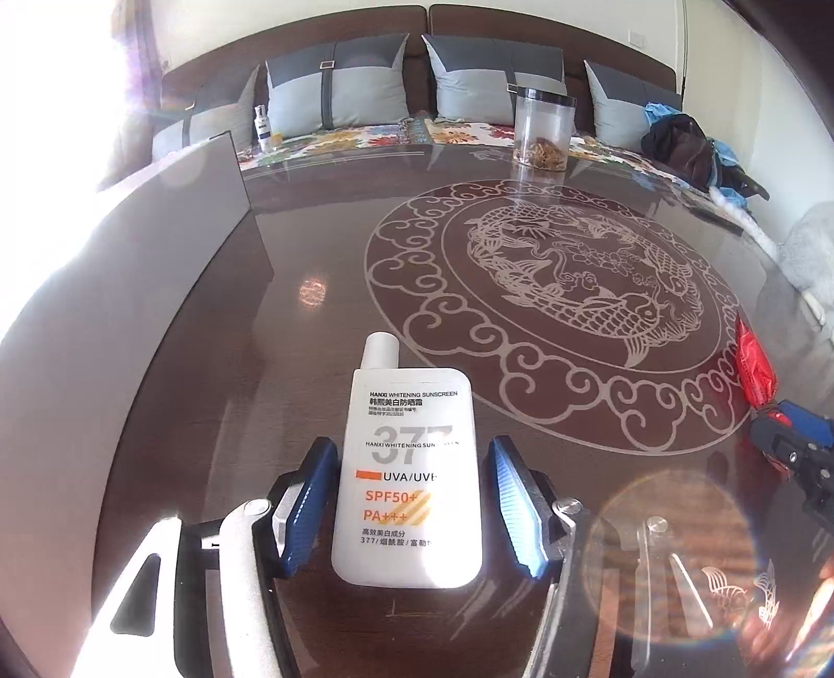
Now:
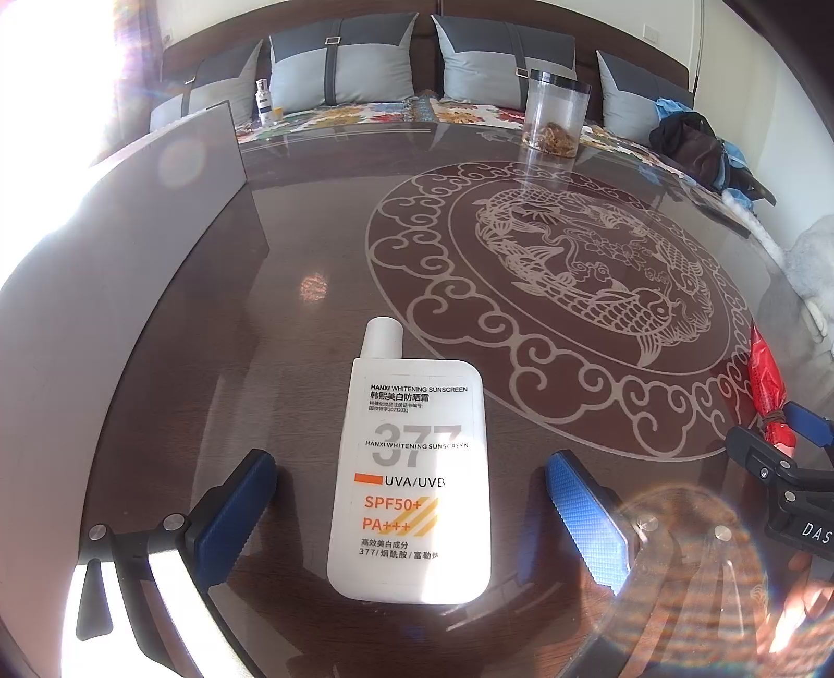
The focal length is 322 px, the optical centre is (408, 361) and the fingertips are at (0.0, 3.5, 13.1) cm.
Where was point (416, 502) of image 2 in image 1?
[412, 495]
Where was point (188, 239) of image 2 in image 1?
[197, 266]
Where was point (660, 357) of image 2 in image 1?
[648, 357]
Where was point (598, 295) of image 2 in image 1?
[585, 303]
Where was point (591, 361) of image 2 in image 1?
[578, 364]
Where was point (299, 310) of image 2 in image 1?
[304, 329]
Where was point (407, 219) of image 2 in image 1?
[403, 241]
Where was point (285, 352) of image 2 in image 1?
[292, 367]
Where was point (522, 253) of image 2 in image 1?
[511, 268]
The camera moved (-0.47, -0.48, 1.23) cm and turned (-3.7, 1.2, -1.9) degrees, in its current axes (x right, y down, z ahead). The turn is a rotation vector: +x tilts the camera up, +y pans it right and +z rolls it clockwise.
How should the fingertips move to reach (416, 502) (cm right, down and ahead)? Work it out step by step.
Same point in image 1: (412, 495)
Lens distortion: small
With the camera's turn undone = (412, 495) rotated by (3.7, -1.2, 1.9) degrees = (401, 471)
Disparity in y = 471 - 502 = -31 px
Pixels from centre = 471 - 361 = 110 px
Depth = (focal length * move down - pixels from centre * move ahead) / disparity = (322 * (-0.48) - 110 * 1.23) / (-31) = (-154.56 - 135.3) / (-31) = -289.86 / (-31) = 9.4 cm
Right of the camera ≈ 0.3 cm
Down from the camera ≈ 4.4 cm
Offset = (right, down, depth) - fingertips = (0.3, 4.4, 9.4) - (0.0, 3.5, 13.1) = (0.3, 0.9, -3.7) cm
Between the fingers? maybe
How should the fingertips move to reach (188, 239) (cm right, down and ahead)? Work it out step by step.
Same point in image 1: (197, 266)
Lens distortion: too large to triangulate
Depth by eye ≈ 19.8 cm
Right of the camera ≈ -17.4 cm
Down from the camera ≈ -9.7 cm
Offset = (right, down, depth) - fingertips = (-17.4, -9.7, 19.8) - (0.0, 3.5, 13.1) = (-17.4, -13.2, 6.7) cm
Between the fingers? no
